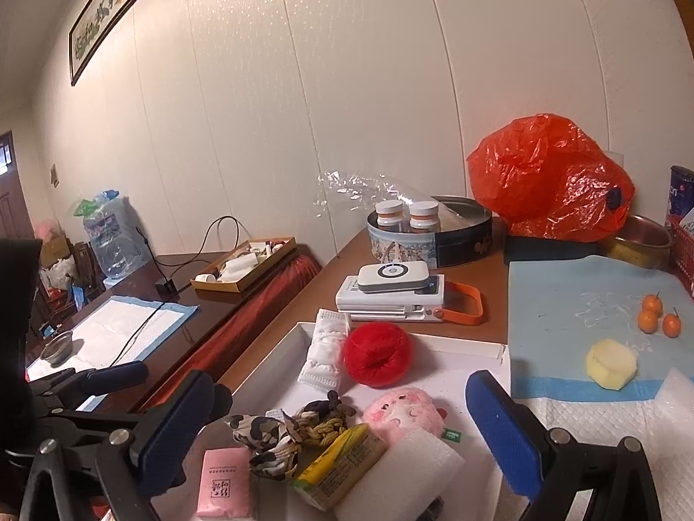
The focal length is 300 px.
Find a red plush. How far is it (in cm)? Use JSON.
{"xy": [379, 351], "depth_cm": 28.7}
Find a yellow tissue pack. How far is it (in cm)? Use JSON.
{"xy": [327, 480], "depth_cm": 17.8}
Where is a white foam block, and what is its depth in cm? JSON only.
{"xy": [414, 471], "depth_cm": 16.3}
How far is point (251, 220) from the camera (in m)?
1.003
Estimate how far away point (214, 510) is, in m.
0.176
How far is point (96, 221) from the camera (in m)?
1.121
